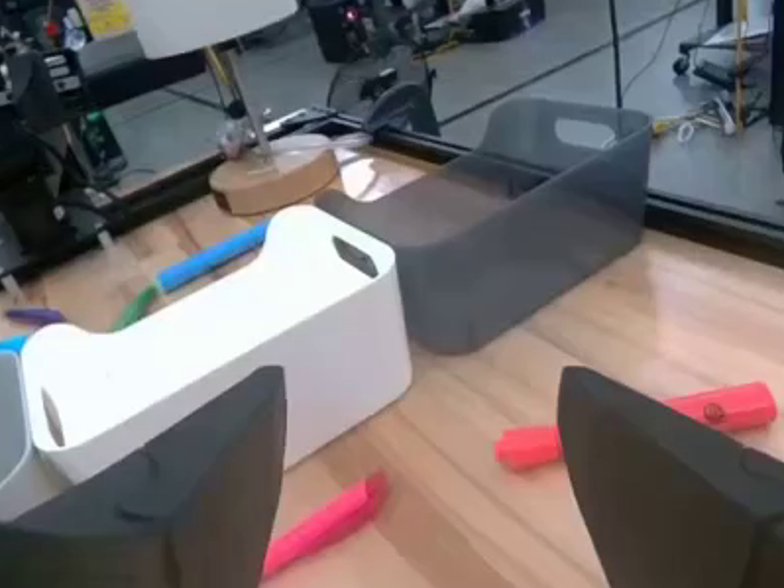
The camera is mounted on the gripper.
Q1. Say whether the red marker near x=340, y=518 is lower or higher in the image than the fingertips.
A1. Lower.

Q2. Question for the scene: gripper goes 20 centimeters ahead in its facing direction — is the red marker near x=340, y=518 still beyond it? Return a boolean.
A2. False

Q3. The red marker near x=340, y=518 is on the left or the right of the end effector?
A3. Left.

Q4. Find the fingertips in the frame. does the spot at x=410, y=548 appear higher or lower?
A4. Lower.

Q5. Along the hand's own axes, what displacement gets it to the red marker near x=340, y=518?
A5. 2.5 centimeters to the left, 14.9 centimeters down and 14.3 centimeters forward.

